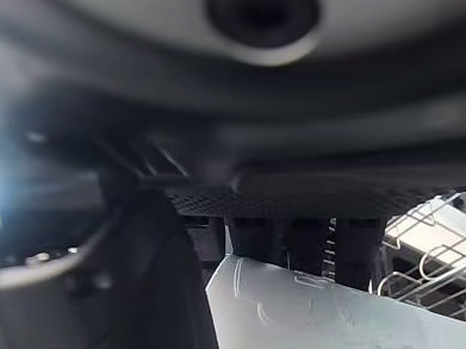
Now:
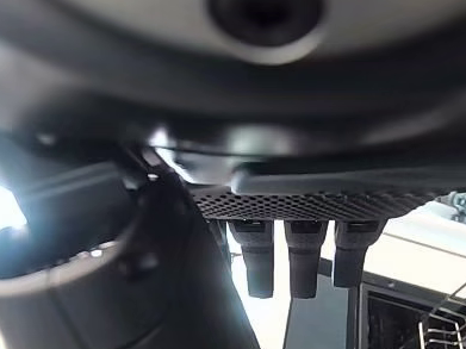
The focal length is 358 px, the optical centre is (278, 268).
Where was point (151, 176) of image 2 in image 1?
moved
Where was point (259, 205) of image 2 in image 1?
moved
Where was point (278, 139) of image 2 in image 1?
moved
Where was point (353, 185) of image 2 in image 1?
on the gripper
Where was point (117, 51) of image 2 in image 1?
on the gripper
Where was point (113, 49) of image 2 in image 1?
on the gripper
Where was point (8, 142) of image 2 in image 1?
moved
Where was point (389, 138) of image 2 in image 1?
on the gripper
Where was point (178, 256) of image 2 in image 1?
on the gripper
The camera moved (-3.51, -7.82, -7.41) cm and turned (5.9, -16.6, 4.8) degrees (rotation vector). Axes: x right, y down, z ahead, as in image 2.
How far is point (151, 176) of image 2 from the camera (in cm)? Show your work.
In image 1: it moved, so can't triangulate
Depth by eye ≈ 6.0 cm
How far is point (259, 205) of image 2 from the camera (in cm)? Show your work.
In image 1: it moved, so can't triangulate
Depth by eye ≈ 9.7 cm
